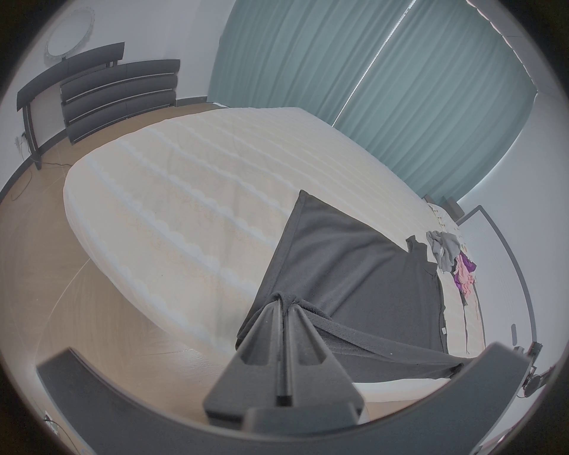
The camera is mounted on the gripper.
Q: Who is nearer to the camera, point x=309, y=184 or point x=400, y=153? Use a full sentence.
A: Comparing point x=309, y=184 with point x=400, y=153, the nearer to the camera is point x=309, y=184.
Q: From the viewpoint of this shot, is point x=317, y=139 under 2000mm away? Return a boolean.
A: true
Q: From the camera's point of view, is point x=200, y=353 or point x=380, y=151 farther away? Use a full sentence.
A: When point x=380, y=151 and point x=200, y=353 are compared by camera distance, the farther is point x=380, y=151.
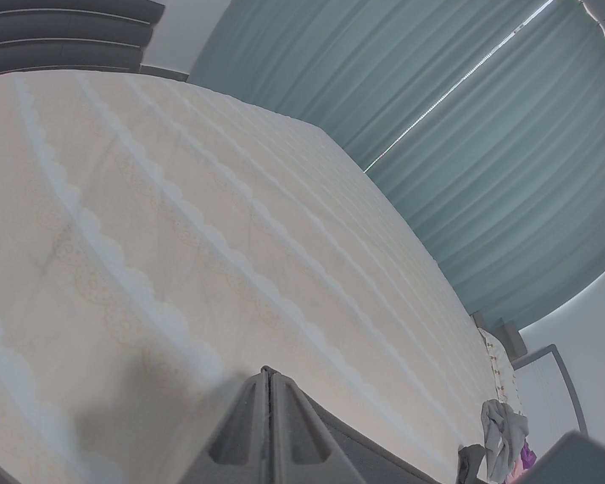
Q: Who is nearer to the camera, point x=444, y=197 or point x=338, y=215? Use a full sentence.
A: Comparing point x=444, y=197 with point x=338, y=215, the nearer to the camera is point x=338, y=215.
Q: From the viewpoint of this shot, is point x=207, y=95 under 710mm away? Return a boolean.
A: true
Q: From the camera's point of view, is point x=395, y=261 or point x=213, y=186 farther away? Use a full sentence.
A: When point x=213, y=186 and point x=395, y=261 are compared by camera distance, the farther is point x=395, y=261.
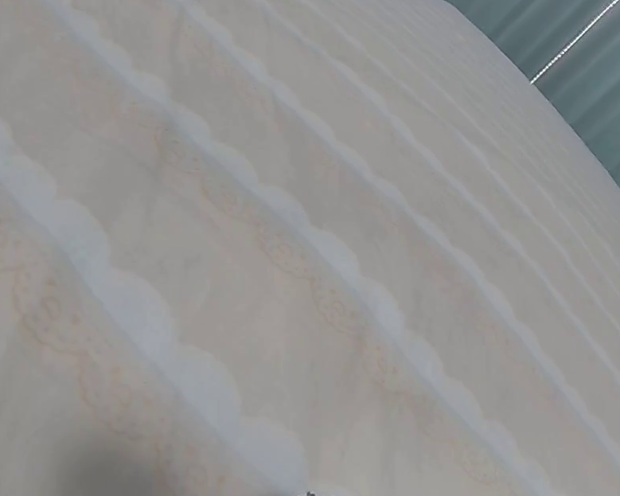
Q: Who is nearer to the camera, point x=21, y=290 or point x=282, y=67? Use a full sentence.
A: Comparing point x=21, y=290 with point x=282, y=67, the nearer to the camera is point x=21, y=290.
Q: From the viewpoint of this shot, is point x=571, y=321 under 100mm away? Return a boolean.
A: false
Q: From the camera's point of view, is point x=291, y=67 or point x=241, y=418 farther away? Use a full sentence.
A: When point x=241, y=418 and point x=291, y=67 are compared by camera distance, the farther is point x=291, y=67.
